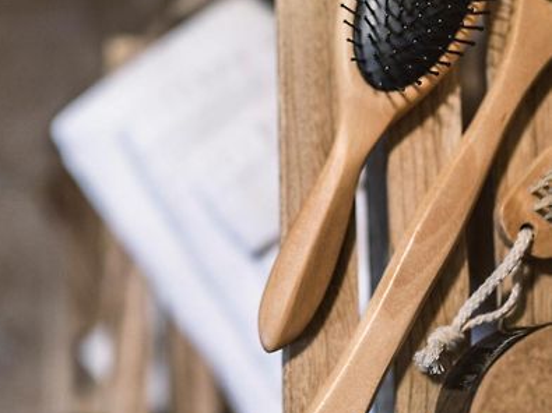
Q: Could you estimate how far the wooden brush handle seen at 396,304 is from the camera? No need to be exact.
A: I'd say 59 cm.
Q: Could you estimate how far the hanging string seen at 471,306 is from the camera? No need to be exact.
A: I'd say 59 cm.
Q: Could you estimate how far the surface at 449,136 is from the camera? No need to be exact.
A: I'd say 63 cm.
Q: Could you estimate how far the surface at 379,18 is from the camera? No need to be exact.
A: I'd say 61 cm.
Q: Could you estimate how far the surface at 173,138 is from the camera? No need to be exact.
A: I'd say 85 cm.
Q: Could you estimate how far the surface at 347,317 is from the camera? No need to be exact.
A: I'd say 62 cm.
